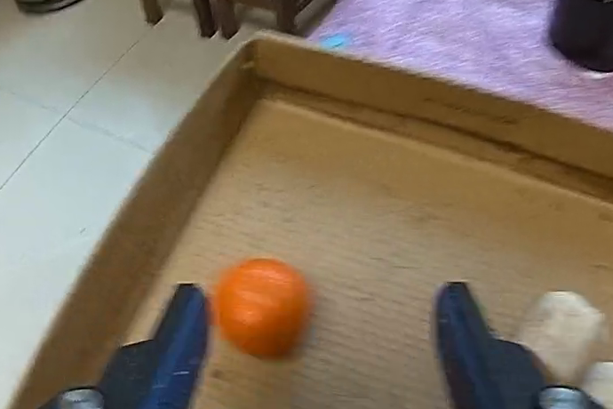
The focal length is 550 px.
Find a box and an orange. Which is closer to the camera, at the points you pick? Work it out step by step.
Box: at (437, 97), depth ≈ 23.1 cm
Orange: at (261, 306), depth ≈ 17.3 cm
Compare the depths: 17.3 < 23.1
Closer: orange
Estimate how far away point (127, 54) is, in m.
1.499
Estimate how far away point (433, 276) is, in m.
0.208
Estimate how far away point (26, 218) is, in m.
1.147
